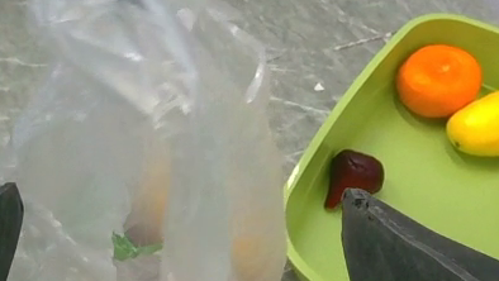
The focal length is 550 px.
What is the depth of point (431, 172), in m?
0.560
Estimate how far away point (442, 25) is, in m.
0.581
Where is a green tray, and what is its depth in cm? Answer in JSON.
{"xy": [469, 195], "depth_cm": 54.7}
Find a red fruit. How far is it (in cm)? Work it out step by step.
Position in the image: (356, 172)
Edge pixels: (329, 178), (381, 184)
Size in pixels = sqrt((381 - 329)^2 + (184 - 178)^2) = 52 px
Real size ≈ 4.8 cm
Depth = focal length * real size / size in pixels = 550 * 4.8 / 52 = 50.8 cm
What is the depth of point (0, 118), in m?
0.602
